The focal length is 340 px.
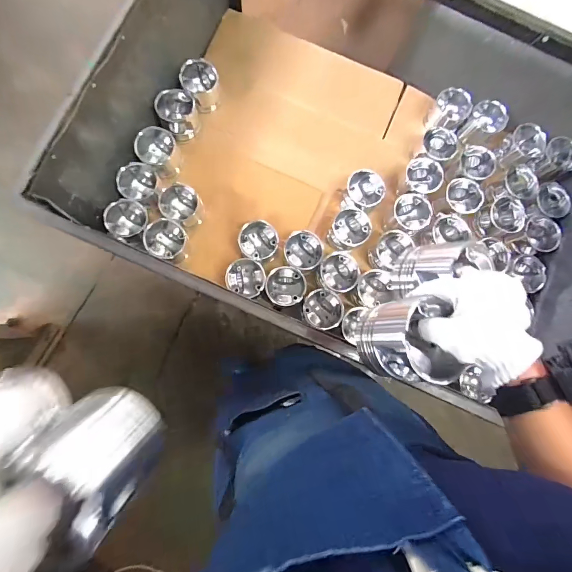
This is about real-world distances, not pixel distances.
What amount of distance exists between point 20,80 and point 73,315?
959 millimetres

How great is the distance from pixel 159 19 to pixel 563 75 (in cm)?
92.4

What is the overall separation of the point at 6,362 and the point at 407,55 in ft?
5.559

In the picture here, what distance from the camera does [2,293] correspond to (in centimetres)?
123.4

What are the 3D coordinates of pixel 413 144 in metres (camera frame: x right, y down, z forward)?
(0.351, -0.390, 0.923)

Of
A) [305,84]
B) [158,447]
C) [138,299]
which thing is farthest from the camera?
[138,299]

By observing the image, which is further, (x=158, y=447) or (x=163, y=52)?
(x=158, y=447)

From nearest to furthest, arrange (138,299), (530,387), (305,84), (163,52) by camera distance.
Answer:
(530,387) → (163,52) → (305,84) → (138,299)

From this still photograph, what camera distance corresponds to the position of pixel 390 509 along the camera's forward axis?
20.0 cm

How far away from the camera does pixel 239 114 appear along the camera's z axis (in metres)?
0.937

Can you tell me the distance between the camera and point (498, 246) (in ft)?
2.741

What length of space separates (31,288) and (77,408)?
3.893ft

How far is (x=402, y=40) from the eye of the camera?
46.41 inches

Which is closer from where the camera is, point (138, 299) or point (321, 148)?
point (321, 148)

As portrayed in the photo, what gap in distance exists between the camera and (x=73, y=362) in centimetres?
125.8

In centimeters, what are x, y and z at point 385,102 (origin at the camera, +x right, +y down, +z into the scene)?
(28.2, -51.7, 94.9)

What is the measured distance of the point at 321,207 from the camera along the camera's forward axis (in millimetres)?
893

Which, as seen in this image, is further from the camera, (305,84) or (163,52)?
(305,84)

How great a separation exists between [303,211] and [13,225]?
109.3 centimetres

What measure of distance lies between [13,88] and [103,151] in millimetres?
988

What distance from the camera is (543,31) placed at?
69.5 centimetres

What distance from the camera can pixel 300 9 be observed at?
1.251 m

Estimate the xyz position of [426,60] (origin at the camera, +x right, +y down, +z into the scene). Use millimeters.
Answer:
(474, -758, 1130)
